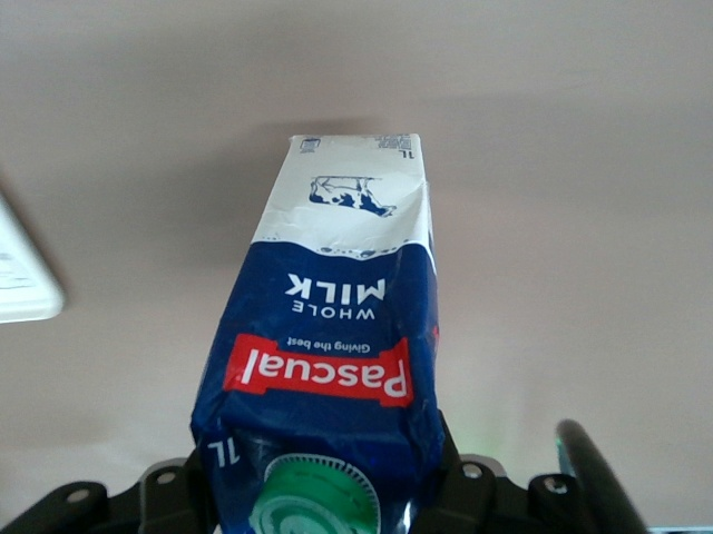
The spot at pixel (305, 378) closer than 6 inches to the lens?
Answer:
yes
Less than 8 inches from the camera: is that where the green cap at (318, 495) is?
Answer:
yes
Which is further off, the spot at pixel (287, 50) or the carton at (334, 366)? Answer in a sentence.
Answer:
The spot at pixel (287, 50) is the farther one.
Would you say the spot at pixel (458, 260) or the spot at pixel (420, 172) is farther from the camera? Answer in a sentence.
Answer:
The spot at pixel (458, 260), it's more distant.
